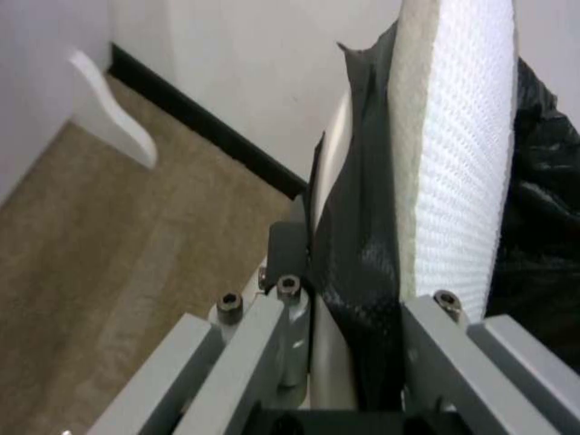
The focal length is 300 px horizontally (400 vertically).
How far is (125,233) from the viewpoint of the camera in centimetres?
46.5

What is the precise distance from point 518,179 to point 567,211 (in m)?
0.03

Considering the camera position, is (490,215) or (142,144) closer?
(490,215)

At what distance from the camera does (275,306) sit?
0.285ft

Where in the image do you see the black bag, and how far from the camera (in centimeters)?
(356, 254), 9.5 centimeters

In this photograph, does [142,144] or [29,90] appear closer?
[29,90]

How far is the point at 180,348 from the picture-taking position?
0.240ft

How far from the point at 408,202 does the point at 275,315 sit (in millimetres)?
53

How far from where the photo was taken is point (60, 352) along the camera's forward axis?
0.38 m

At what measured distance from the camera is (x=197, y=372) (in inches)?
2.93

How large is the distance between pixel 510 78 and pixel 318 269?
0.12m

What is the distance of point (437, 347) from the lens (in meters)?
0.07

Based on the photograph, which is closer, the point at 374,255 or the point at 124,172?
the point at 374,255

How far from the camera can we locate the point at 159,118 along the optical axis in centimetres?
55.9

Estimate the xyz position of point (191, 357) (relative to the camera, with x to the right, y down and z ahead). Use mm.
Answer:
(-24, 26, 72)

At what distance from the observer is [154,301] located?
452 millimetres

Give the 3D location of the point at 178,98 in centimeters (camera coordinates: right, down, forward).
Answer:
(-20.7, -16.4, 55.1)

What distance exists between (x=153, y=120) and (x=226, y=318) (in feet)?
1.78
